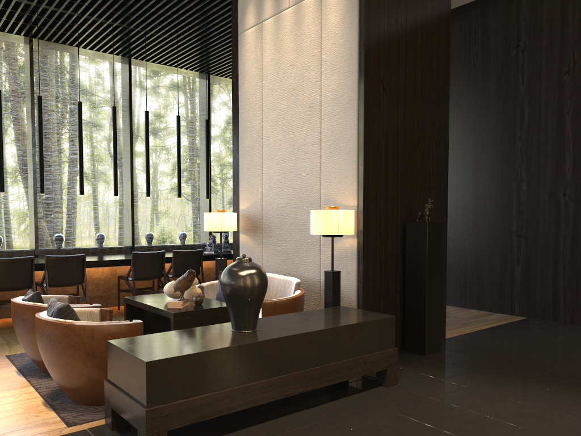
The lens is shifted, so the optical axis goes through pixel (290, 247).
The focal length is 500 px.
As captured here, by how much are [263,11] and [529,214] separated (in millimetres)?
4005

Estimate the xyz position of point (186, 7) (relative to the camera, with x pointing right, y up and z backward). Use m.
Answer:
(-1.32, 3.05, -6.38)

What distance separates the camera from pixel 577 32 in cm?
577

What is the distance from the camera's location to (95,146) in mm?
8152

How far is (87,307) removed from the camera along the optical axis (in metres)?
3.98

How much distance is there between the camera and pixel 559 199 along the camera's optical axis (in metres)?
5.99

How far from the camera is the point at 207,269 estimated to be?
8109mm

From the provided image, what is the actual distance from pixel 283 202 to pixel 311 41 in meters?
1.60

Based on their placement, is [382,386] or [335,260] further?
[335,260]

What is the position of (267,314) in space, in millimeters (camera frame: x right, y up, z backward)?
(-195, -563, -4260)

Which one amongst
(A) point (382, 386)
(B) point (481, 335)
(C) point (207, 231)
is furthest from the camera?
(C) point (207, 231)

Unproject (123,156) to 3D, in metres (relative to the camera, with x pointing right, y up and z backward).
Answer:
(-2.89, 1.57, -8.69)

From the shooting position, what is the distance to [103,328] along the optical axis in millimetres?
3213

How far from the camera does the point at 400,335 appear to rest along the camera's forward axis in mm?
4768

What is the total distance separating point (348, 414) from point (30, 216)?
20.8 ft

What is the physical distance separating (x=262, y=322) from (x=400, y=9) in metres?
3.12

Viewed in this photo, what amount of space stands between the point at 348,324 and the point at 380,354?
1.31ft

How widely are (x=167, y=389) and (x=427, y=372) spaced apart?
2.28m

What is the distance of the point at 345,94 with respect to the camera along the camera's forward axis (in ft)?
14.8

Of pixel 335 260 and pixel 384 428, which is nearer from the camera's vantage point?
pixel 384 428

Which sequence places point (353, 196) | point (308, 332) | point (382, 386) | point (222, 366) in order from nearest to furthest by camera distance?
point (222, 366) < point (308, 332) < point (382, 386) < point (353, 196)

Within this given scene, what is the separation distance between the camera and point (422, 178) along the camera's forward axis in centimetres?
487

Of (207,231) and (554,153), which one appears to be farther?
(207,231)
